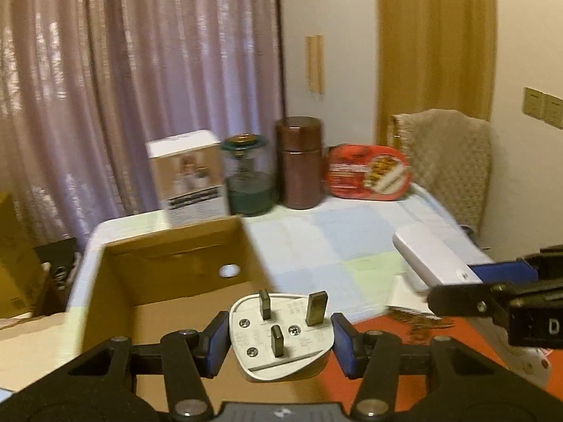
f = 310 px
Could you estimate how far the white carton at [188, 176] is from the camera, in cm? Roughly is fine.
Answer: 57 centimeters
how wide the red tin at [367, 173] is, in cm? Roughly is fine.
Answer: 13 centimeters
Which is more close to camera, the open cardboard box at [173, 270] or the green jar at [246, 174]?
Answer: the open cardboard box
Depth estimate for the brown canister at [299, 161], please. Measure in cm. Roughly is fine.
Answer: 64 centimeters
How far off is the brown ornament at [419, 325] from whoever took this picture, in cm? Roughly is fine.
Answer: 40 centimeters
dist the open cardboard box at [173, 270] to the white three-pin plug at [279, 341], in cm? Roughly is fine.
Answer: 36 centimeters
